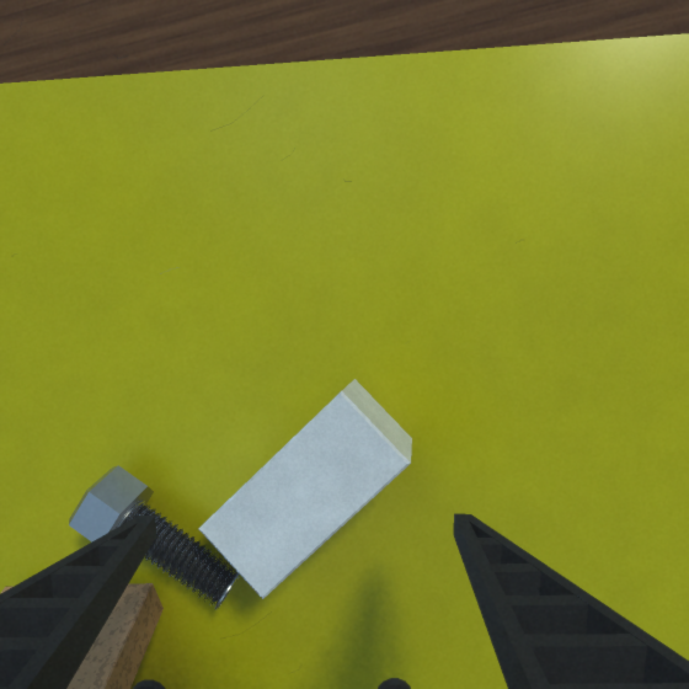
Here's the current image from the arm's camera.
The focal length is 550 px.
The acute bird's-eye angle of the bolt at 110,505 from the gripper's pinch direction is 33 deg.
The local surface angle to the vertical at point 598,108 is 90 deg.
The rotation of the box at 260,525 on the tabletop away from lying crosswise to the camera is 44 deg.
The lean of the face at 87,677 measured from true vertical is 26 deg.
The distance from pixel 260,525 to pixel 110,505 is 6 centimeters.
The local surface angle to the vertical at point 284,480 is 90 deg.
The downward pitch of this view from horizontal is 82 deg.
